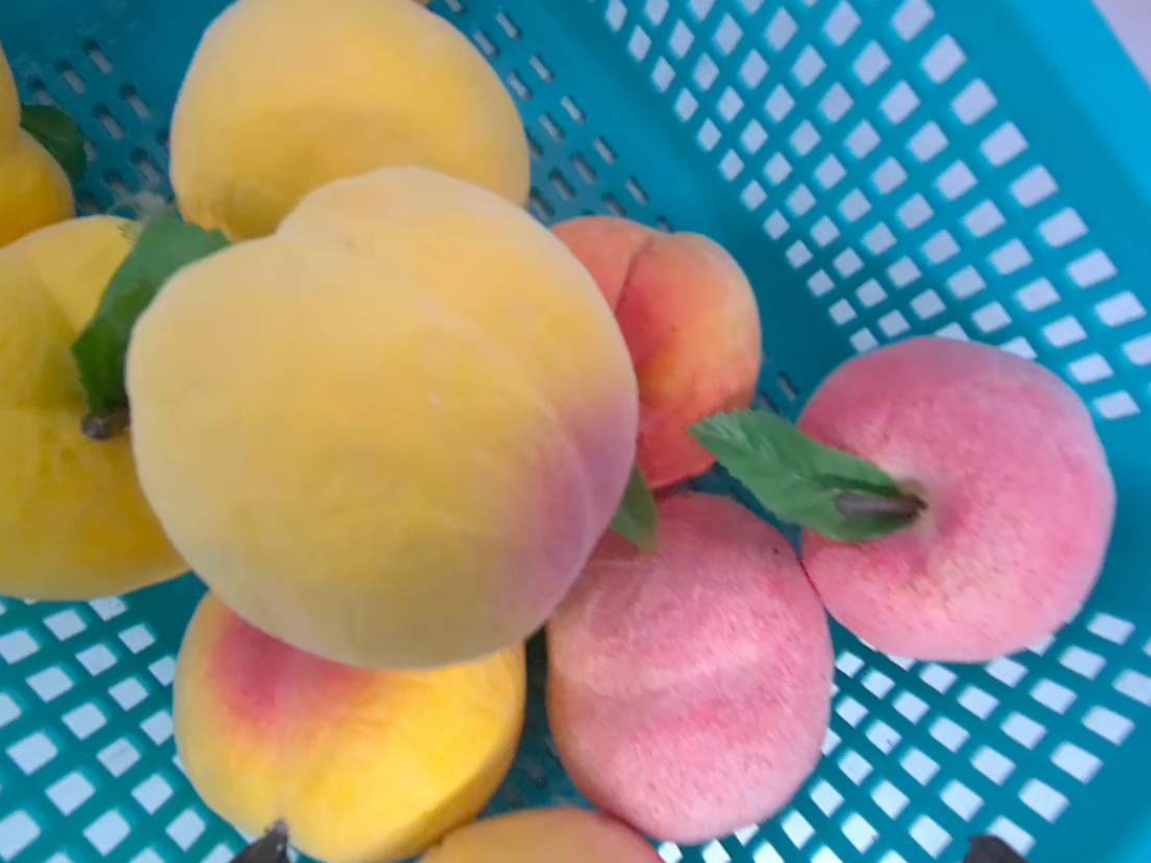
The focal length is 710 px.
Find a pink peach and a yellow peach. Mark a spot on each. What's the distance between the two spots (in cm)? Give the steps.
Pink peach: at (972, 425), depth ≈ 14.4 cm
Yellow peach: at (371, 757), depth ≈ 13.6 cm
Gap in the image plane ≈ 13.4 cm
Depth gap = 14.4 - 13.6 = 0.8 cm
Straight-line distance = √(gap in the image plane² + depth gap²) = √(13.4² + 0.8²) = 13.4 cm
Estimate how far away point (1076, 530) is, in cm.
14.4
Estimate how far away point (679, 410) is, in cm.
15.5
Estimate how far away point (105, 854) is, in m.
0.141
